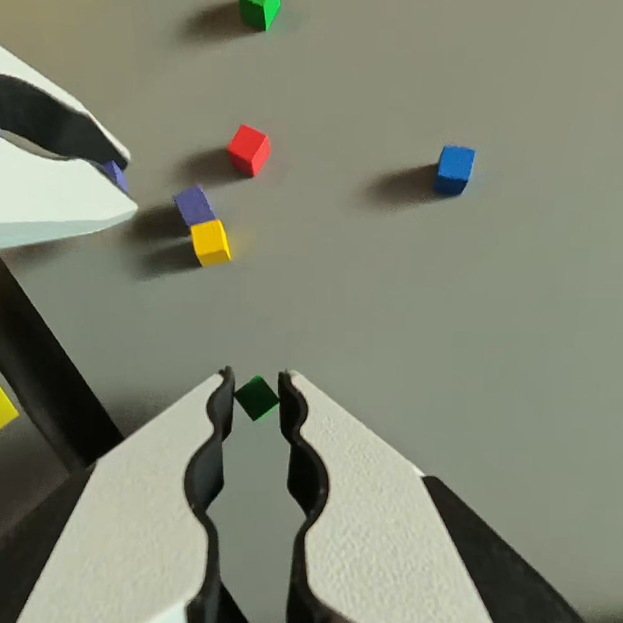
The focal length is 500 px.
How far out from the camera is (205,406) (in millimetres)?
109

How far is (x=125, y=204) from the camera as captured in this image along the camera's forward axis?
0.163m

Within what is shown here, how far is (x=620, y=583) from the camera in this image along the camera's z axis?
5.93 inches

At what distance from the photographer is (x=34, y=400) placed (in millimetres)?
169

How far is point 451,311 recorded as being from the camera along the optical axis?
176 mm

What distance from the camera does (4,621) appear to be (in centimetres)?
5.5

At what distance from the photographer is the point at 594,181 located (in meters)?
0.186

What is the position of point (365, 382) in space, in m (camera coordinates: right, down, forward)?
(0.017, 0.027, 0.170)

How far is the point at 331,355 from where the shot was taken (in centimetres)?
17.2

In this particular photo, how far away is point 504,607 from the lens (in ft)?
0.214
